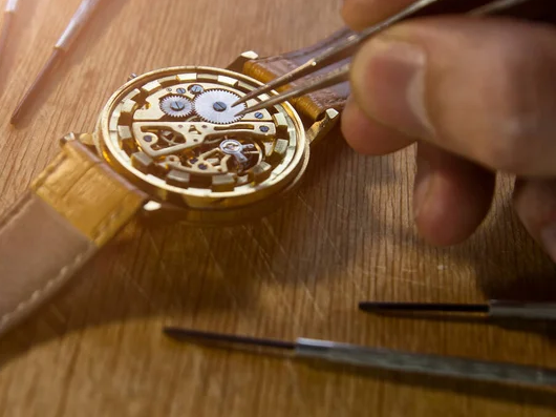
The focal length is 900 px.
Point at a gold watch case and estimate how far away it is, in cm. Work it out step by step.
Position in the image: (204, 143)
Edge pixels: (80, 134), (306, 160)
Apparent size = √((306 − 80)² + (160 − 134)²) = 227 px
Real size ≈ 3.8 cm
Depth = focal length × real size / apparent size = 900 × 3.8 / 227 = 15.1 cm
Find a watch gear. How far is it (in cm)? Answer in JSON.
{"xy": [217, 106], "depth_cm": 15.5}
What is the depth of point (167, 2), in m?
0.194
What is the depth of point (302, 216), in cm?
15.3
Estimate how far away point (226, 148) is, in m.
0.149
